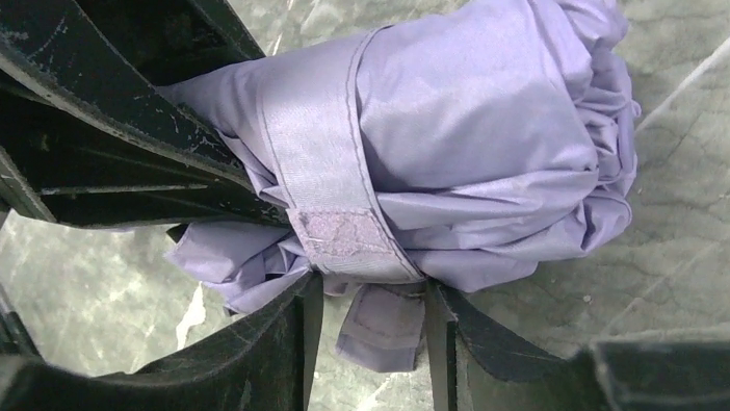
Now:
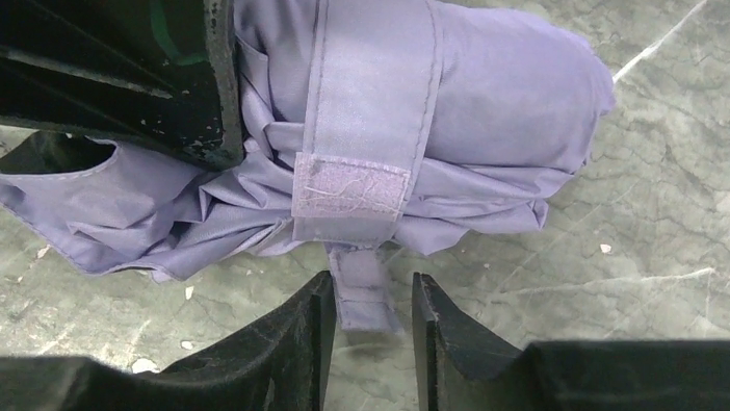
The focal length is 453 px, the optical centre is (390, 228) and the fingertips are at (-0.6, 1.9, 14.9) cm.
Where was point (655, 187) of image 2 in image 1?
out of view
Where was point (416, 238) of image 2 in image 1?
[456, 273]
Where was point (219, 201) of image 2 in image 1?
[294, 254]
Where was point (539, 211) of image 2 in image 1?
[597, 224]
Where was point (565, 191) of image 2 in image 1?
[709, 181]
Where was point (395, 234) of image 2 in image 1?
[421, 271]
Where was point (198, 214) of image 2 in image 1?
[283, 266]
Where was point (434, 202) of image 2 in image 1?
[460, 231]
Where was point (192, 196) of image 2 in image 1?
[279, 252]
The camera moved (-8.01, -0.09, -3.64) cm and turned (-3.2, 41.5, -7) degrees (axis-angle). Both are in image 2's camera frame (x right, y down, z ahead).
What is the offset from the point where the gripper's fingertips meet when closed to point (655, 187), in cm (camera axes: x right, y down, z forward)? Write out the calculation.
Same point in image 1: out of view, so can't triangulate
Depth by eye ≈ 17.8 cm
Right of the camera = (x - centre x) × depth / focal length = (655 - 390) × 17.8 / 453 = 10.4 cm
Down from the camera = (y - centre y) × depth / focal length = (187 - 228) × 17.8 / 453 = -1.6 cm
From the fingertips = (right, down, depth) - fingertips = (10.4, -1.6, 17.8) - (-0.6, 1.9, 14.9) = (11.0, -3.5, 2.9) cm
Would the fingertips close on that exact spot? no
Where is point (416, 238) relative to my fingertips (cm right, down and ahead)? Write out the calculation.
Same point in image 1: (456, 273)
Lens distortion: small
Without the rotation = (456, 273) rotated by (3.2, -41.5, 7) degrees = (89, 238)
Shift in x = 89 - 416 = -327 px
Pixels from centre = 89 - 390 = -301 px
Depth = (focal length × move right - pixels from centre × move ahead) / shift = (453 × (-8.01) - (-301) × (-3.64)) / (-327) = (-3628.53 - 1095.64) / (-327) = -4724.17 / (-327) = 14.4 cm
Right of the camera = (x - centre x) × depth / focal length = (416 - 390) × 14.4 / 453 = 0.8 cm
Down from the camera = (y - centre y) × depth / focal length = (238 - 228) × 14.4 / 453 = 0.3 cm
From the fingertips = (right, down, depth) - fingertips = (0.8, 0.3, 14.4) - (-0.6, 1.9, 14.9) = (1.4, -1.6, -0.5) cm
Would the fingertips close on that exact spot? maybe
